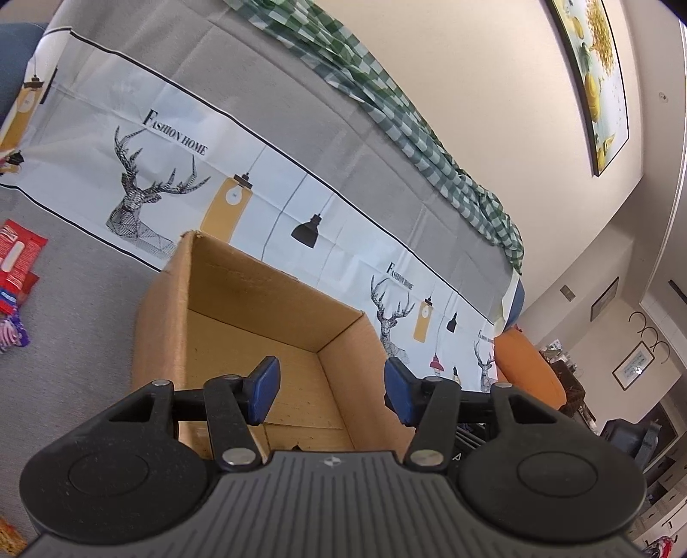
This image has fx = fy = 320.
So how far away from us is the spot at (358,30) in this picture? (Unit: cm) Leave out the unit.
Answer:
59.1
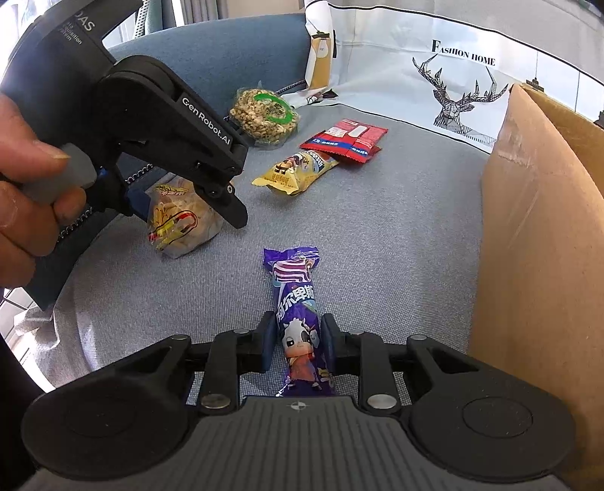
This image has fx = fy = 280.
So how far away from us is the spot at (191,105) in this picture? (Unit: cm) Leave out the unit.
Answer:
11.1
